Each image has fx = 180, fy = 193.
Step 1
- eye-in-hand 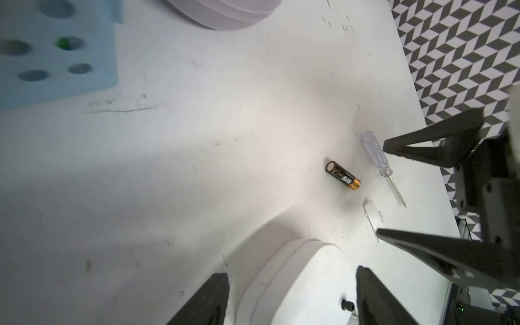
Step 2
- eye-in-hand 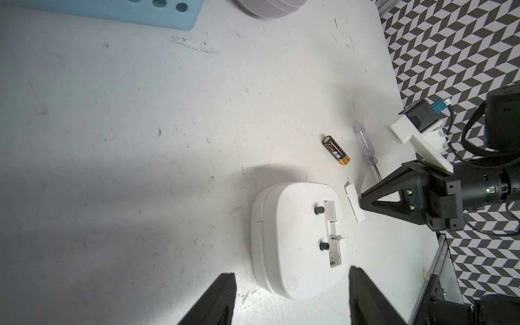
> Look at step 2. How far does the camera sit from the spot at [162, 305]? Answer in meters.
0.116
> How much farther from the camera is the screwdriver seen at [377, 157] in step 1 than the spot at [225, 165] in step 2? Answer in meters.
0.113
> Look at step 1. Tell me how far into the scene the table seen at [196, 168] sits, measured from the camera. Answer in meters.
0.128
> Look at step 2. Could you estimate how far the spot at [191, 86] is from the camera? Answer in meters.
0.155
